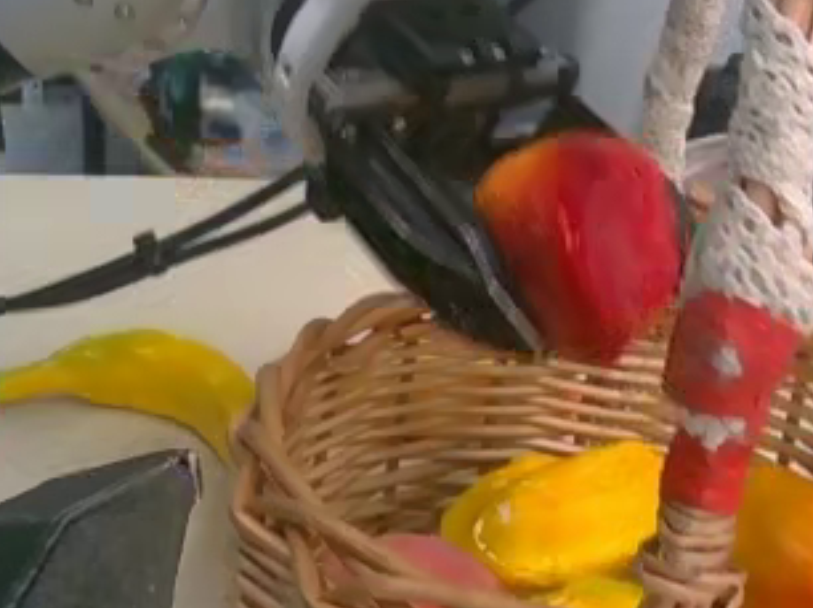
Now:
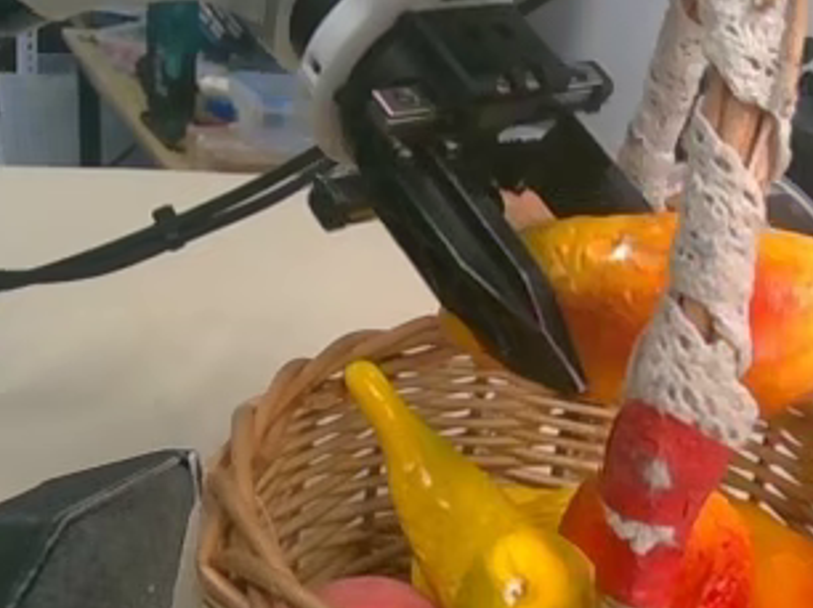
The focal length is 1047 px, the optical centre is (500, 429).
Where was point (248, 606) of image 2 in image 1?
[287, 549]
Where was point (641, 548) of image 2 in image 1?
[712, 443]
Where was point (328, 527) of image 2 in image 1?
[351, 499]
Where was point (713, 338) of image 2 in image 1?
[779, 220]
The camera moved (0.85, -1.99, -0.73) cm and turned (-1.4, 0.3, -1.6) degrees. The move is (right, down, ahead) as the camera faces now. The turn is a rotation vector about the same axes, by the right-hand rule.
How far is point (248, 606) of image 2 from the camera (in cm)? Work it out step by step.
In image 1: (287, 549)
Lens distortion: small
Without the rotation = (287, 549) rotated by (1.4, -0.3, 1.6) degrees = (279, 517)
Shift in y = 517 - 606 = -89 px
Pixels from centre = 517 - 429 = 88 px
Depth = (focal length · move down - pixels from centre · move ahead) / shift = (1047 · (-1.99) - 88 · (-0.73)) / (-89) = (-2083.53 - (-64.24)) / (-89) = -2019.29 / (-89) = 22.7 cm
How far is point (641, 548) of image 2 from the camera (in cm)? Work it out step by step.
In image 1: (712, 443)
Lens distortion: small
Without the rotation = (712, 443) rotated by (1.4, -0.3, 1.6) degrees = (706, 423)
Shift in y = 423 - 548 = -125 px
Pixels from centre = 423 - 429 = -6 px
Depth = (focal length · move down - pixels from centre · move ahead) / shift = (1047 · (-1.99) - (-6) · (-0.73)) / (-125) = (-2083.53 - 4.38) / (-125) = -2087.91 / (-125) = 16.7 cm
